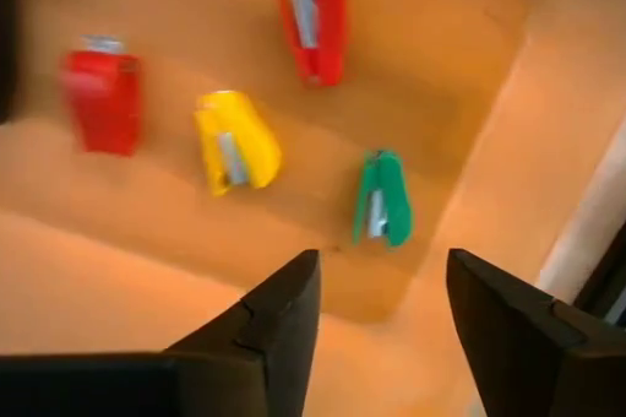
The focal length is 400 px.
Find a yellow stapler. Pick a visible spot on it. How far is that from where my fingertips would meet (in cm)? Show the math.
Where the fingertips would meet: at (390, 265), depth ≈ 10.9 cm
Yellow stapler: at (241, 153), depth ≈ 15.3 cm
Forward = object depth - fingertip depth = 15.3 - 10.9 = 4.4 cm
Right of the fingertips ≈ -5.3 cm
Down from the fingertips ≈ -3.5 cm
Total distance = sqrt(forward^2 + right^2 + down^2) = sqrt(4.4^2 + (-5.3)^2 + (-3.5)^2) = 7.7 cm
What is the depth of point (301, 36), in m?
0.149
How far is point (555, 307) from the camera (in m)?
0.072
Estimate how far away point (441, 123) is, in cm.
17.0
